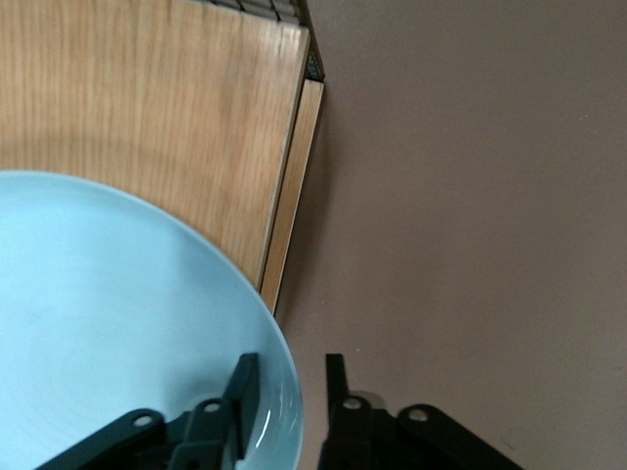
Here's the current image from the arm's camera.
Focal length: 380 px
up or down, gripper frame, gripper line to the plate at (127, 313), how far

That's 1.1 inches up, gripper frame.

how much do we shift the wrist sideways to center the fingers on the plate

My estimate is 2.6 inches to the left.

